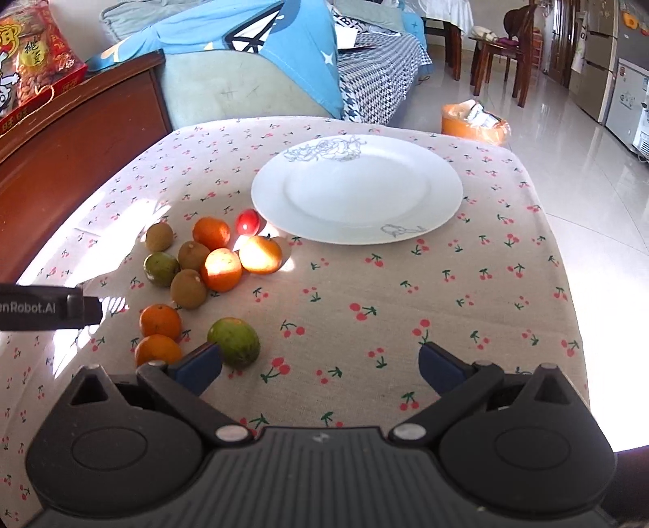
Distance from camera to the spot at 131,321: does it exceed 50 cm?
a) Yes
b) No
b
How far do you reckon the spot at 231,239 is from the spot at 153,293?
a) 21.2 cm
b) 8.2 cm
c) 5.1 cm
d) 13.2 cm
b
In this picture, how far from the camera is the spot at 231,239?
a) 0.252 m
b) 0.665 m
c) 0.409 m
a
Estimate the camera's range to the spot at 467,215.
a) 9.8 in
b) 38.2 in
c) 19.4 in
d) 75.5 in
a
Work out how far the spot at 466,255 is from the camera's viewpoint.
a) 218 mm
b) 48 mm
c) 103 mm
a
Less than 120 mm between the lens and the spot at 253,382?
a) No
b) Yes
a
